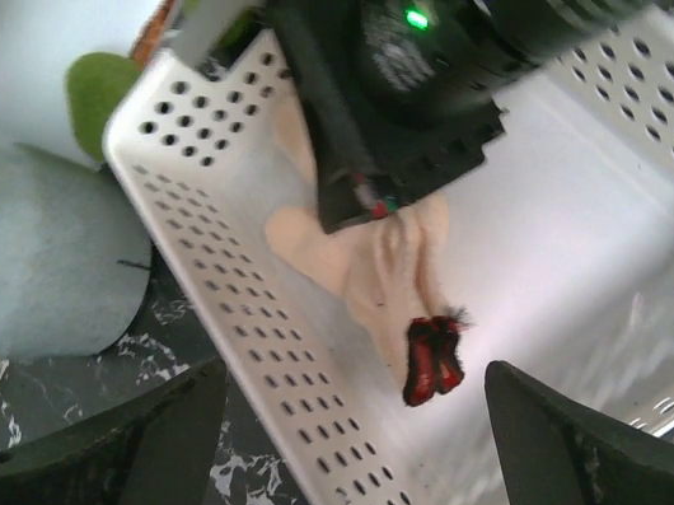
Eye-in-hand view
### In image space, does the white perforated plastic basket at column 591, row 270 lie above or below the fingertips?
above

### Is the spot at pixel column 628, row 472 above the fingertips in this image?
no

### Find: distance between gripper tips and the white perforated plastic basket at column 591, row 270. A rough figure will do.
about 0.15m

